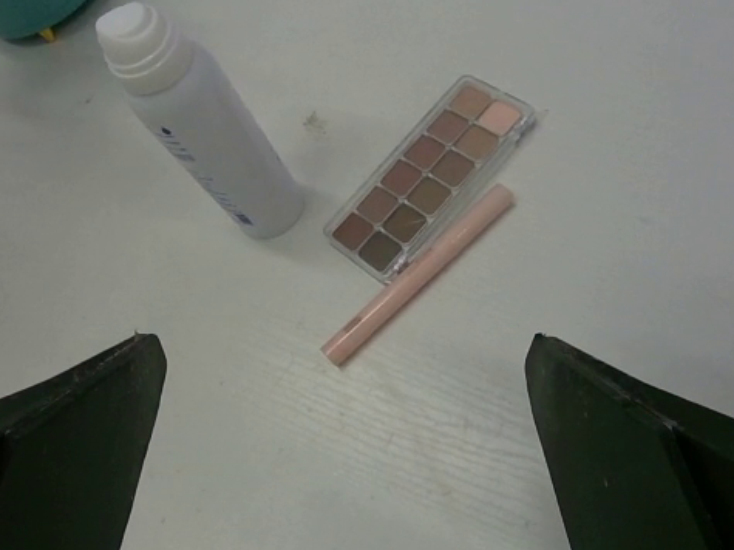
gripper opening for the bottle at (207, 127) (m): 0.042
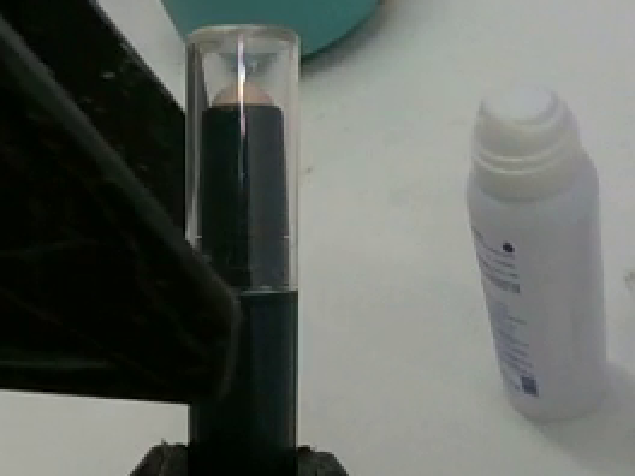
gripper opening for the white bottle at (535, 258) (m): 0.042
